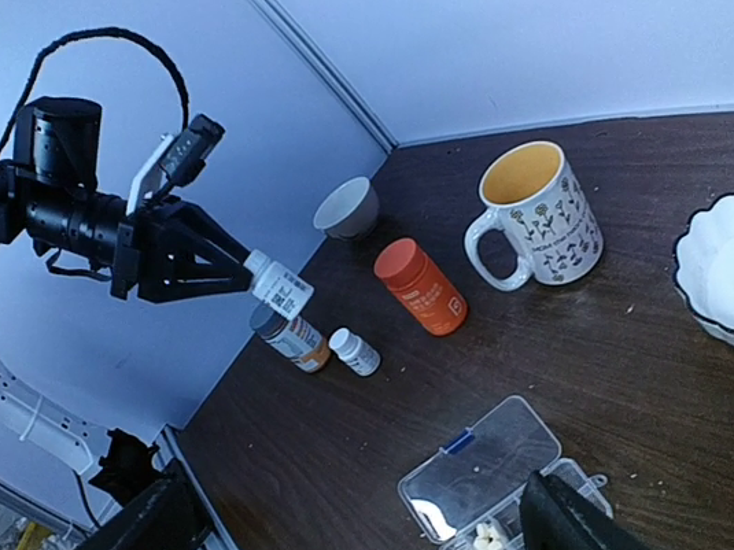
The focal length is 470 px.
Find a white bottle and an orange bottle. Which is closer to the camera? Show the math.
White bottle: at (349, 346), depth ≈ 51.5 cm
Orange bottle: at (406, 270), depth ≈ 44.6 cm
Depths: 44.6 < 51.5
Answer: orange bottle
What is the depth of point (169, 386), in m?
0.779
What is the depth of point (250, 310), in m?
0.859
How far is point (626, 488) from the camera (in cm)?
26.6
